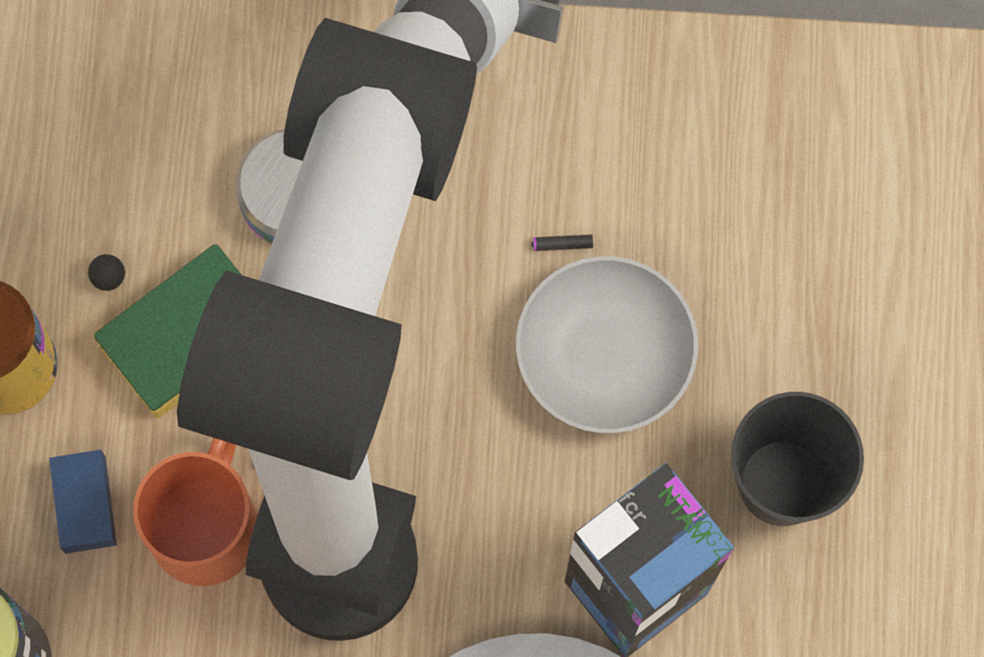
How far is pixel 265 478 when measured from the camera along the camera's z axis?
146.5cm

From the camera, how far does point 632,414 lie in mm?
1877

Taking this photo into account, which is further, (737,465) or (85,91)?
(85,91)

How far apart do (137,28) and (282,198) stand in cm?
18.8

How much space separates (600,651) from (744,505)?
0.505ft

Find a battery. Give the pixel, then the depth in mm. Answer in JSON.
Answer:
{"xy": [563, 242], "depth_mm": 1913}

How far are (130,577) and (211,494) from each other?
0.08m

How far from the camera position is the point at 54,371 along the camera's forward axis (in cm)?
188.5

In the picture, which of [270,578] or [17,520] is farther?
[17,520]

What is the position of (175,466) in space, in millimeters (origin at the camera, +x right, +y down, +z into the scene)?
(-220, 96, 1813)

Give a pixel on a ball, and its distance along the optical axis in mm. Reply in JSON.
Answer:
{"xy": [106, 272], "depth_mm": 1888}

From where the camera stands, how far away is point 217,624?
1.85 metres

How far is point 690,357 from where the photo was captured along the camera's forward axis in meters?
1.87

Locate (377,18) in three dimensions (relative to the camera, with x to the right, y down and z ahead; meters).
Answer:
(-0.086, -0.234, 1.968)

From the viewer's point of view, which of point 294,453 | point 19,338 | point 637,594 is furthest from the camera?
point 19,338

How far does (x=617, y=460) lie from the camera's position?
1883 millimetres

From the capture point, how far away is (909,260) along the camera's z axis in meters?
1.92

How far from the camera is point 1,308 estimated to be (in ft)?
5.89

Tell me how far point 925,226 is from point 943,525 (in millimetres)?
225
